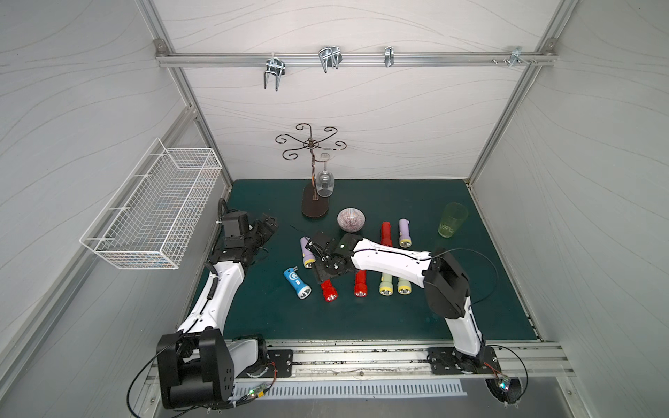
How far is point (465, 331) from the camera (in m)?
0.581
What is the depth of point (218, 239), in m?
0.642
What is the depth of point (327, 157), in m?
0.846
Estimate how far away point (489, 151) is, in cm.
111.1
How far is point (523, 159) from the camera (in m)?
0.933
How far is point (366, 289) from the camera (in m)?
0.869
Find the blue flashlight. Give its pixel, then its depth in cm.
(302, 291), 85.4 cm
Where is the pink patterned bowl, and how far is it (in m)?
(351, 218), 1.074 m
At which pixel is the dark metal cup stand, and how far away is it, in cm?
(313, 145), 91.9 cm
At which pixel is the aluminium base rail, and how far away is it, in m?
(522, 362), 0.687 m
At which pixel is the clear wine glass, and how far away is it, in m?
(324, 182), 0.950 m
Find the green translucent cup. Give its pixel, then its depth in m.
(455, 212), 0.984 m
